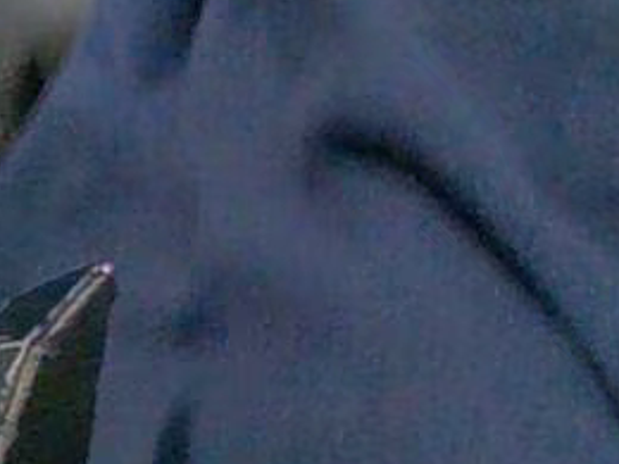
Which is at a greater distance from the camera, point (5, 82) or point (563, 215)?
point (5, 82)
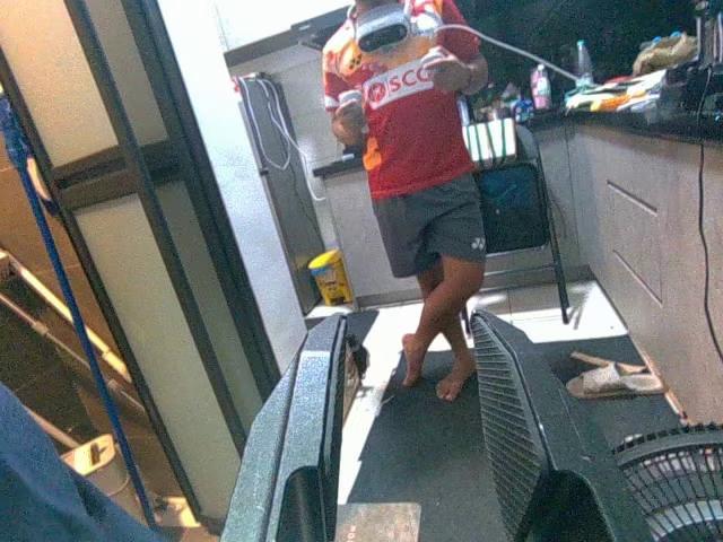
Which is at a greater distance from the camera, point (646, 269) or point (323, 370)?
point (646, 269)
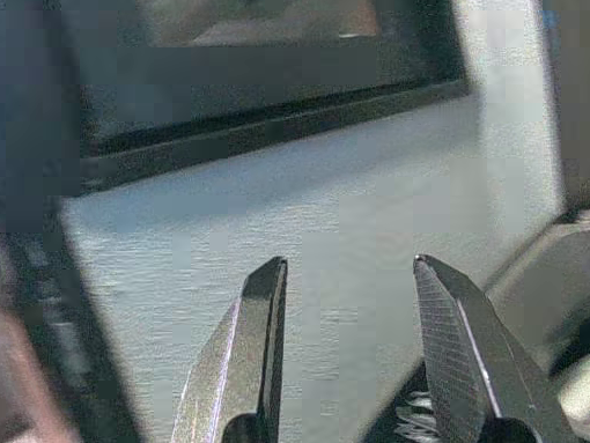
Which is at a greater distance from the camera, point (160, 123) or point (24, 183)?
point (160, 123)
